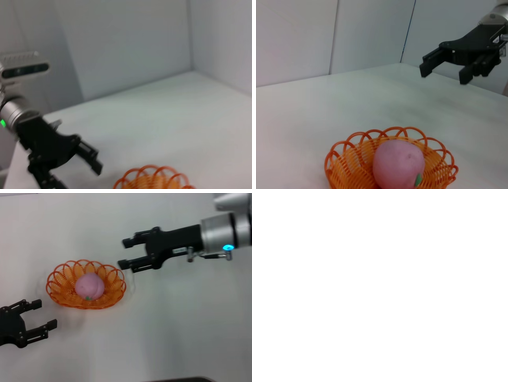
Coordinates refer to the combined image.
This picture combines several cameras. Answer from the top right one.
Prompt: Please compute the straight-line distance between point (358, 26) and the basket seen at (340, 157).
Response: It comes to 17.4 inches.

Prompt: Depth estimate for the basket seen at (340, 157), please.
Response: Approximately 10.6 inches.

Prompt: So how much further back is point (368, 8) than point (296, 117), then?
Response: I'd say 9.6 inches.

